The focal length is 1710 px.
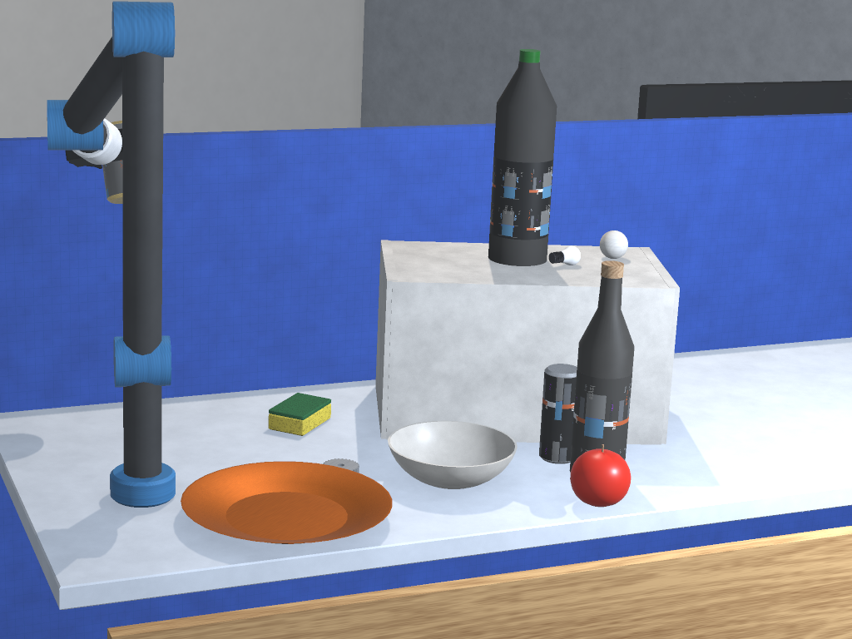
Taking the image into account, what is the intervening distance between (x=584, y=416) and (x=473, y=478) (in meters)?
0.186

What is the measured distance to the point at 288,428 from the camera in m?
2.482

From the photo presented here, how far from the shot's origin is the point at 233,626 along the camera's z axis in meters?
1.694

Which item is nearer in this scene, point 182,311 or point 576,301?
point 576,301

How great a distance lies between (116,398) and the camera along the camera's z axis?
2689mm

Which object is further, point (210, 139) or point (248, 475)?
point (210, 139)

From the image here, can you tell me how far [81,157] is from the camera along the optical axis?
233.8cm

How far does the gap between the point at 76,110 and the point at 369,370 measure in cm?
85.4

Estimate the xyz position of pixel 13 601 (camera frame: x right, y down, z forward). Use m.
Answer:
(-0.654, 0.448, 2.720)

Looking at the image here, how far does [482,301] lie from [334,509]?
39.8cm

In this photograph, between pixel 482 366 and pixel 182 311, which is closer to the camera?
pixel 482 366

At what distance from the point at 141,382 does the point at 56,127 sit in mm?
339

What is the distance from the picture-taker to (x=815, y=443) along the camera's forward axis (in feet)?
8.328

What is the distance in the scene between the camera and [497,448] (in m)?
2.377

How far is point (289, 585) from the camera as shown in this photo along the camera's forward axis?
9.518 feet

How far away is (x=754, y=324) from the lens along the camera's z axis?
3.115 metres

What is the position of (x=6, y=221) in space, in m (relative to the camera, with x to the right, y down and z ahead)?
(-0.623, -0.145, 2.545)
